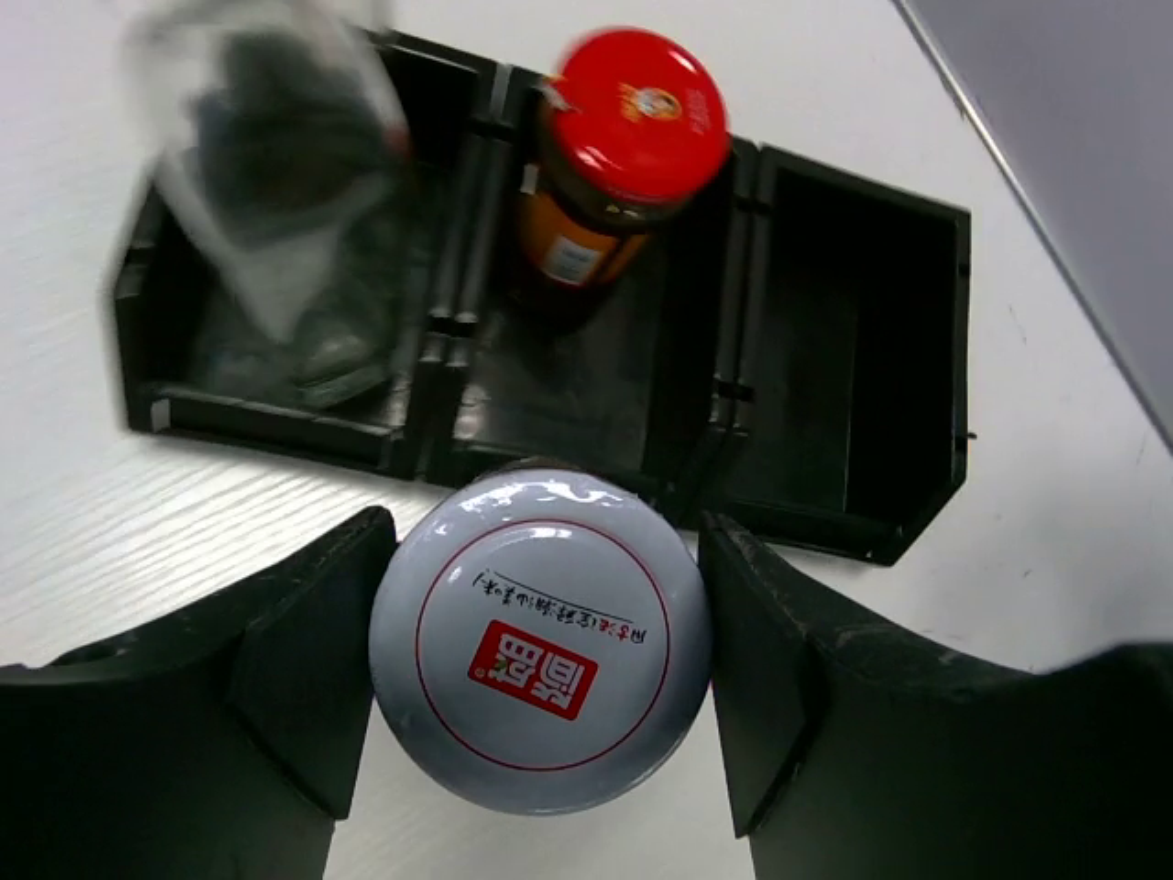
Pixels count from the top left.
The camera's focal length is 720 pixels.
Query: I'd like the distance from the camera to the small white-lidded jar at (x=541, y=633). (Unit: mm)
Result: The range from the camera to the small white-lidded jar at (x=541, y=633) is 118 mm.
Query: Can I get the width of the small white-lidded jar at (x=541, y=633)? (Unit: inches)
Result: To fit around the small white-lidded jar at (x=541, y=633), the fingers should spread 2.2 in.
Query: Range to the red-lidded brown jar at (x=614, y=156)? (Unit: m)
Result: The range from the camera to the red-lidded brown jar at (x=614, y=156) is 0.244 m.
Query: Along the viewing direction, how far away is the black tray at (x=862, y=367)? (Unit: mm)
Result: The black tray at (x=862, y=367) is at a depth of 407 mm.
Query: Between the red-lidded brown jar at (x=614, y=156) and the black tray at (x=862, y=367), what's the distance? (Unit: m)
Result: The distance separating the red-lidded brown jar at (x=614, y=156) and the black tray at (x=862, y=367) is roughly 0.228 m.
